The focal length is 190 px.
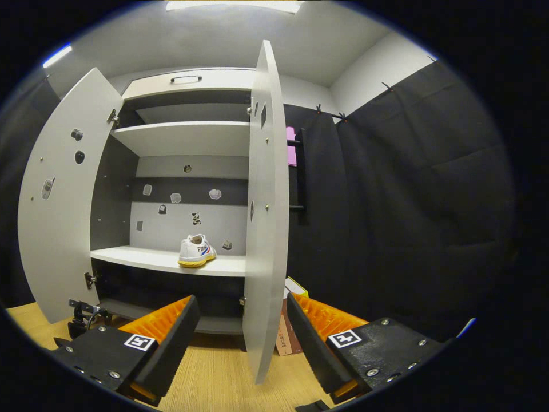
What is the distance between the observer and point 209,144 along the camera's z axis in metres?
0.62

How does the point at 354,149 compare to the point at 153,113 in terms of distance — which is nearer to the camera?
the point at 153,113

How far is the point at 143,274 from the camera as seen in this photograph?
0.54 metres

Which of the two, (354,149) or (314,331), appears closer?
(314,331)

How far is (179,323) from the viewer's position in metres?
0.09

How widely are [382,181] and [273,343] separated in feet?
2.89

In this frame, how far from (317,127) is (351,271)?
96.6 cm

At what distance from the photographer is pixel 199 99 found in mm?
528

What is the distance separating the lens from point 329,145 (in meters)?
1.02

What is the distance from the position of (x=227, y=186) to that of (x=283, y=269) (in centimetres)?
61.0

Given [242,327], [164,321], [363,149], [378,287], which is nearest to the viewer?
[164,321]

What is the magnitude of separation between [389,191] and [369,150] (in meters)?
0.28

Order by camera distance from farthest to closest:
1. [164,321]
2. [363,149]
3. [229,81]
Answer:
[363,149]
[229,81]
[164,321]

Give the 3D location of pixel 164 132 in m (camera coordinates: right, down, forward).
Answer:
(-0.350, -0.286, 0.480)

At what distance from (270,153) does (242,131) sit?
399 millimetres

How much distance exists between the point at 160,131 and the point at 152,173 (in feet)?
0.89

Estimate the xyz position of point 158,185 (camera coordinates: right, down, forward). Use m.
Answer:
(-0.485, -0.102, 0.651)

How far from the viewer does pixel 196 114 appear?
0.63 metres

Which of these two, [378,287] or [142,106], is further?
[378,287]

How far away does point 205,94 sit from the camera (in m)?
0.50

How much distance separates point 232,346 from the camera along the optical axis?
1.261 feet

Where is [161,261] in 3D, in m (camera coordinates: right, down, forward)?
(-0.306, 0.176, 0.412)

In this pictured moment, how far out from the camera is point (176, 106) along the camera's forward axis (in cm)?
54.3
